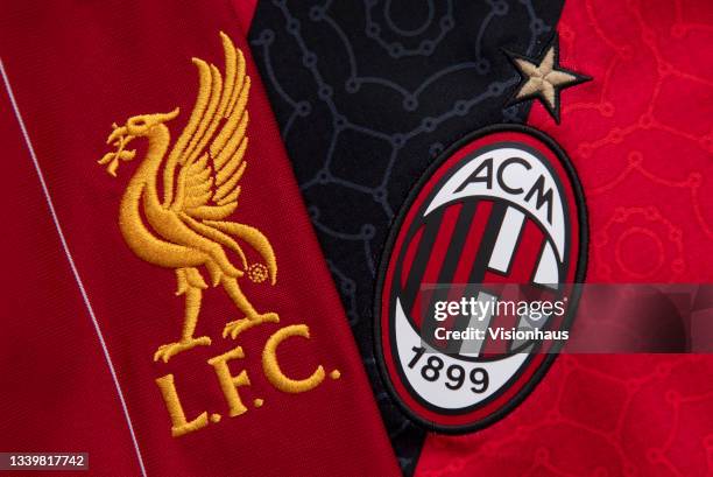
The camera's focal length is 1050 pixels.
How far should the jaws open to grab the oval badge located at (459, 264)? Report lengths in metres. 0.047 metres
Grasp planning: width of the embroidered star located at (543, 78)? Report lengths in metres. 0.020 metres
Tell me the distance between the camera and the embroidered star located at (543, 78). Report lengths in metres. 0.256 metres
